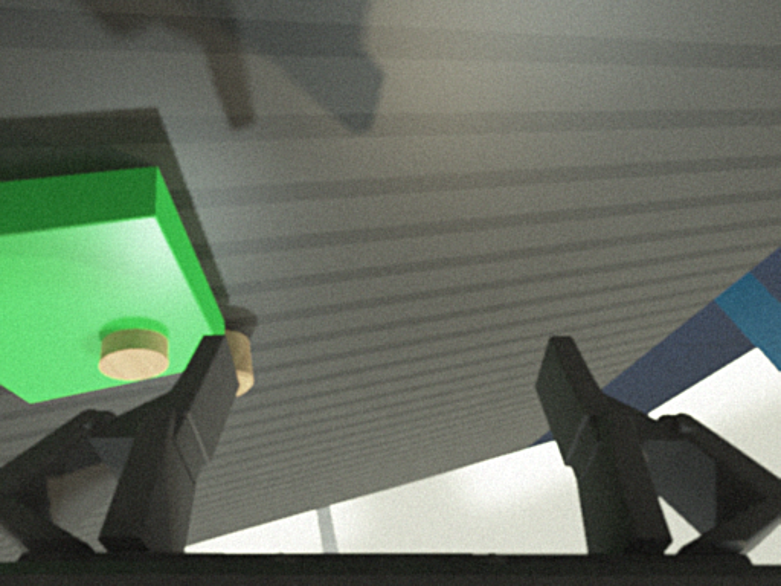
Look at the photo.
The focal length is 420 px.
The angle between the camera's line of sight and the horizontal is 34°.
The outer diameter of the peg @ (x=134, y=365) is 0.02 m.
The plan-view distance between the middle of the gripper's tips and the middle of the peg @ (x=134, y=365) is 0.09 m.
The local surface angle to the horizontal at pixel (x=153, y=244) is 0°.
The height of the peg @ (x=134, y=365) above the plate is 0.01 m.
